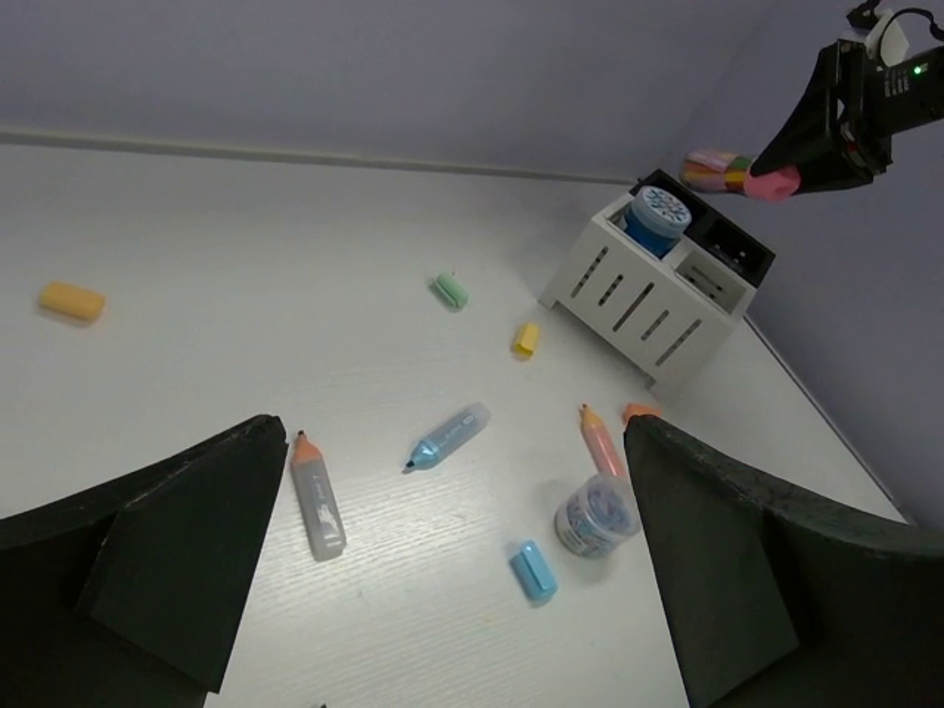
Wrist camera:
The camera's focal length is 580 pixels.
The separation between the fingertips and the blue capsule at pixel (533, 570) measures 347 mm.
Relative to the jaws, the side-to-side position of the blue marker at pixel (447, 437) is 19 mm left.
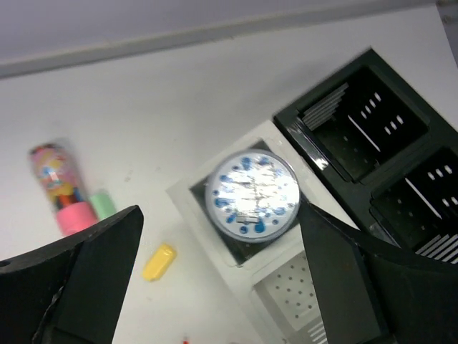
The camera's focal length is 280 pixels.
The separation between the fingertips and the organizer at pixel (286, 294) measures 207 mm.
Relative to the jaws, the side-to-side position of the blue jar at pixel (252, 193) is 20 mm right.
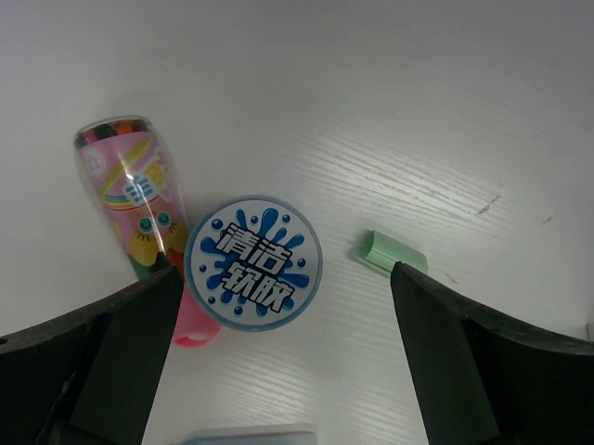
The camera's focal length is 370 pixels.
The separation between the fingertips and the mint cap at pixel (389, 254) measures 93 mm.
Relative to the jaws, the side-to-side position of the pink patterned tube at pixel (139, 200) is 77 mm left.
